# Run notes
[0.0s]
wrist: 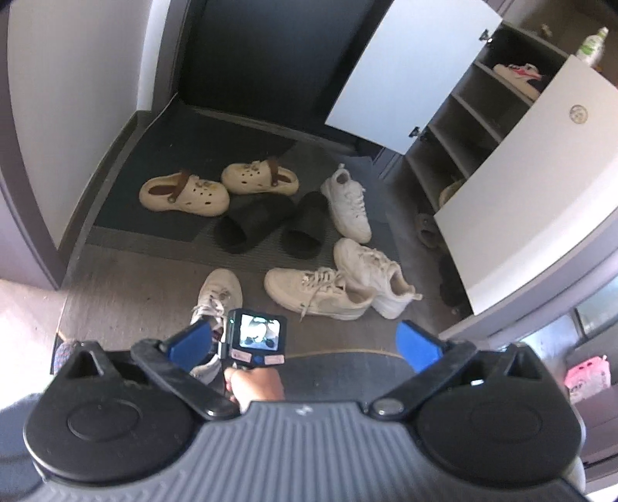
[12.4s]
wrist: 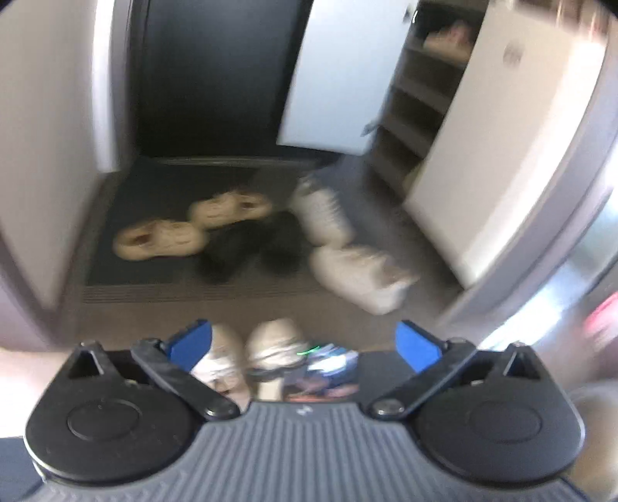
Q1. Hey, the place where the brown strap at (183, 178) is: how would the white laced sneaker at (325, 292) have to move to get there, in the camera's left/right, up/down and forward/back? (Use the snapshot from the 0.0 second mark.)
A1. left by 369 mm / up by 292 mm / back by 2 mm

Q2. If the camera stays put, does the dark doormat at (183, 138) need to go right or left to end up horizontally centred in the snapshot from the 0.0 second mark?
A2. right

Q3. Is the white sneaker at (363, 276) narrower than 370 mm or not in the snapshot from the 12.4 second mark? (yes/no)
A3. yes

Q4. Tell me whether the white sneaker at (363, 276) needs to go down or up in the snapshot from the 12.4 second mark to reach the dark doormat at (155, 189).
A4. up

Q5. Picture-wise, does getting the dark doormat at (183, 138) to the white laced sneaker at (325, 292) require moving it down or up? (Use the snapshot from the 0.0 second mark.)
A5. down

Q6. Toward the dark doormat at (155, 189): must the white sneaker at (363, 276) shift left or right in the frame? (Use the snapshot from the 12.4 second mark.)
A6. left

